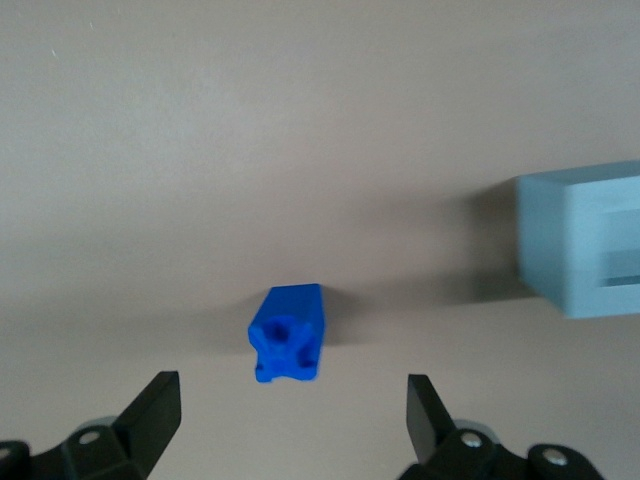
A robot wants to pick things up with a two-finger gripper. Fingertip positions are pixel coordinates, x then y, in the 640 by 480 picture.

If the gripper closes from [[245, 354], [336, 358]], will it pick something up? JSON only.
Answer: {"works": true}

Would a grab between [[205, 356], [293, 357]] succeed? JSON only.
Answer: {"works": false, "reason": "finger_hits_object"}

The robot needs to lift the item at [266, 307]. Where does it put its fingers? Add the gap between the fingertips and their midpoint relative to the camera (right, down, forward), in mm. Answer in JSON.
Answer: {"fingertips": [[245, 342], [333, 334]], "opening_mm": 68, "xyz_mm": [-27, 75, 293]}

